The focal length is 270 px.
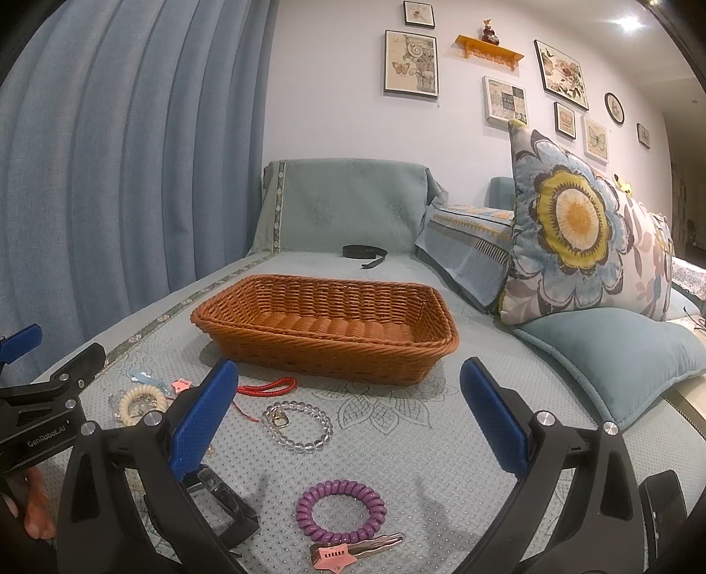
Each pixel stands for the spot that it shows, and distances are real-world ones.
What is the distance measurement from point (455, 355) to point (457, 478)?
19.8 cm

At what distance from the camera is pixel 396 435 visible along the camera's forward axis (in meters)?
0.203

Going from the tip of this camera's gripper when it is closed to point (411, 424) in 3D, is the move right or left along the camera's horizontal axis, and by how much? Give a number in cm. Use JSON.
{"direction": "right", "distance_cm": 5.1}

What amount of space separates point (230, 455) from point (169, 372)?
0.152 metres

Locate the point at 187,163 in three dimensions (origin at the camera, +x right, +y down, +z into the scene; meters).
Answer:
(-0.512, -0.384, 0.670)

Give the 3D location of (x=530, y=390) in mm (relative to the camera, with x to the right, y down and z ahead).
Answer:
(216, 127, 261)

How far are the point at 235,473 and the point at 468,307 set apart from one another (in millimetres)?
535

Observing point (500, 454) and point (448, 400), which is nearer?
point (500, 454)

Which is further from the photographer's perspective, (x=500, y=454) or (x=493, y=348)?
(x=493, y=348)

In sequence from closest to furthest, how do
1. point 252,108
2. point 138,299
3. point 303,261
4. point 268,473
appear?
point 268,473 → point 138,299 → point 303,261 → point 252,108

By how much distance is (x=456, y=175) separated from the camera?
131.1cm

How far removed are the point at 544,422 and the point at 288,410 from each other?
218mm

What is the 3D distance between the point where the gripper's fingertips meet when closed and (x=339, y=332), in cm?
23.7

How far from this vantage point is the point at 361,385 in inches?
10.69

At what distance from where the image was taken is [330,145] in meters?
1.282

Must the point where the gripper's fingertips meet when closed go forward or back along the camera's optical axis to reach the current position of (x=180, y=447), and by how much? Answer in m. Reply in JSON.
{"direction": "back", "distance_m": 0.074}

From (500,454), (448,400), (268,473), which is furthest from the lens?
(448,400)

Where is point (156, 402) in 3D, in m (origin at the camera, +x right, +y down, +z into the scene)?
(-0.189, 0.112, 0.194)

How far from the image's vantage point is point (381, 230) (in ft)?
3.905

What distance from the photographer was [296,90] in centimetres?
119.2

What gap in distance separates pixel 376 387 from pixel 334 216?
40.18 inches

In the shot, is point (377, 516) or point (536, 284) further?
point (536, 284)

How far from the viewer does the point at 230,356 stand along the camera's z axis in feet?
0.954

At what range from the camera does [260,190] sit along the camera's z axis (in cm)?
132.7

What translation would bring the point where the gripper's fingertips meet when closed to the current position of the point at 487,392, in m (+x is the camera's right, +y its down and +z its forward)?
(0.047, 0.001, -0.047)

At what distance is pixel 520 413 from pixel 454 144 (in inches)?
60.23

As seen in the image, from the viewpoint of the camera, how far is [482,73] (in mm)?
1106
